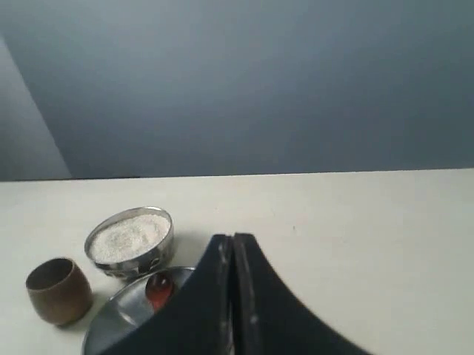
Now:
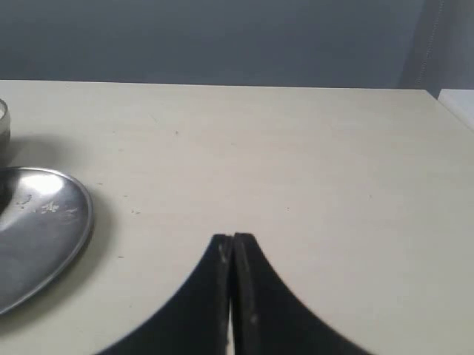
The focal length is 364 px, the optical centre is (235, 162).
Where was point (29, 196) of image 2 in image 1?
hidden
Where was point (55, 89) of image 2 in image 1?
[194, 185]
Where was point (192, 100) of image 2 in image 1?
[303, 190]
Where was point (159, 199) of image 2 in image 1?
hidden
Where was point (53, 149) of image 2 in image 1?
[199, 245]
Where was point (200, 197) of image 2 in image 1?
[318, 296]
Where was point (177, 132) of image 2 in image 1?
[293, 226]
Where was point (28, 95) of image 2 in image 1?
[175, 192]
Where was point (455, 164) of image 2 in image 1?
out of view
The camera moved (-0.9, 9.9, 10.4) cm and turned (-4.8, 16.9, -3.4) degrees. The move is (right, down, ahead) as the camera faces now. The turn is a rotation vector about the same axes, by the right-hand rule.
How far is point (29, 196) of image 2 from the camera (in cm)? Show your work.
Same point in image 1: hidden, so can't triangulate
Depth by eye ≈ 39.5 cm
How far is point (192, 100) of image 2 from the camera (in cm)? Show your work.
Same point in image 1: (303, 190)
Lens distortion: small
With the camera's turn undone = (303, 190) rotated by (4.8, -16.9, 3.4) degrees = (194, 160)
Disparity in y = 160 − 100 = 60 px
Pixels from centre = 160 − 162 = -2 px
Depth = (focal length × move down − pixels from centre × move ahead) / disparity = (364 × 9.9 − (-2) × 10.4) / 60 = (3603.6 − (-20.8)) / 60 = 3624.4 / 60 = 60.4 cm
